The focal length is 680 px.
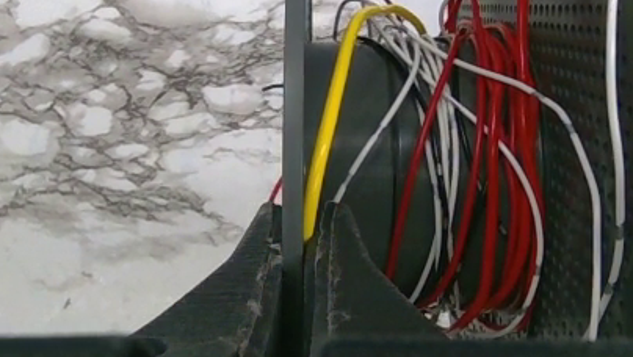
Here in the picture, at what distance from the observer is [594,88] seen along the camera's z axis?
13.2 centimetres

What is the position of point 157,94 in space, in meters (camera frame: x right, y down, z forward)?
(-0.106, -0.057, 0.456)

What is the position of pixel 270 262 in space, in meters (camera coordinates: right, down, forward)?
(-0.007, 0.013, 0.107)

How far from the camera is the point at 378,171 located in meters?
0.166

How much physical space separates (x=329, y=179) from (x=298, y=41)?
0.048 meters

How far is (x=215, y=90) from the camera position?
459 millimetres

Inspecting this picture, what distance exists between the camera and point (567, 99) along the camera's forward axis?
0.141 metres

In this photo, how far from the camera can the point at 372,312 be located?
88 millimetres

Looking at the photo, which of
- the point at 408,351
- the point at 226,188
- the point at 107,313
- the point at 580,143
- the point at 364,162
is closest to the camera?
the point at 408,351

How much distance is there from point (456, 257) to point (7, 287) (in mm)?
336

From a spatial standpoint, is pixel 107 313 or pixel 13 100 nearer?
pixel 107 313

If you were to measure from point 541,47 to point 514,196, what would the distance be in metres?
0.035

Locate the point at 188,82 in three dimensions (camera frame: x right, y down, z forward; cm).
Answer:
(-8.6, -6.6, 46.0)

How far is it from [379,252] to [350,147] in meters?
0.028

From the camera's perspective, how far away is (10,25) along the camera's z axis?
466mm

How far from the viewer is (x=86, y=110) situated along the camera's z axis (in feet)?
1.476

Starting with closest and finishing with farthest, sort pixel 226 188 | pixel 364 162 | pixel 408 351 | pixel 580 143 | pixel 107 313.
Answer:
1. pixel 408 351
2. pixel 580 143
3. pixel 364 162
4. pixel 107 313
5. pixel 226 188

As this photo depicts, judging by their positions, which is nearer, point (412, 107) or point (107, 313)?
point (412, 107)

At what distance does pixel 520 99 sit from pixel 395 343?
0.415 feet

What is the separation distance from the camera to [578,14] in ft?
0.451

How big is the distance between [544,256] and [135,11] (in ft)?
1.292

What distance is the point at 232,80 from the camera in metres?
0.462
